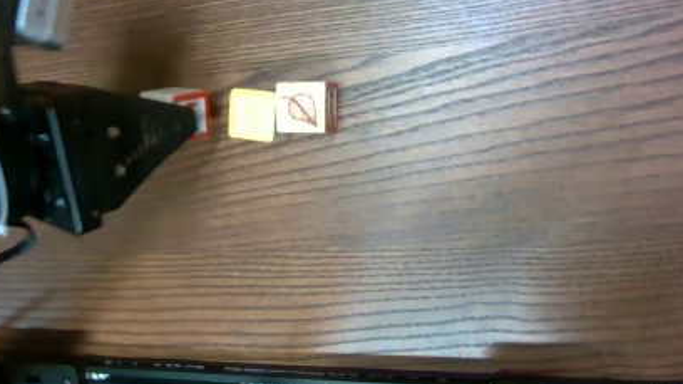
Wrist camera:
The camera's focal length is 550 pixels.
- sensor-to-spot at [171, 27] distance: 36.9 cm.
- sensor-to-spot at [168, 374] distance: 38.7 cm.
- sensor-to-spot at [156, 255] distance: 39.7 cm.
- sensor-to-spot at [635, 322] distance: 32.6 cm.
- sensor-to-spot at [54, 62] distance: 39.5 cm.
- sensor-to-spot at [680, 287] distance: 31.8 cm.
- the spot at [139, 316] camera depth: 40.8 cm.
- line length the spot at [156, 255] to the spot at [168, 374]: 8.9 cm.
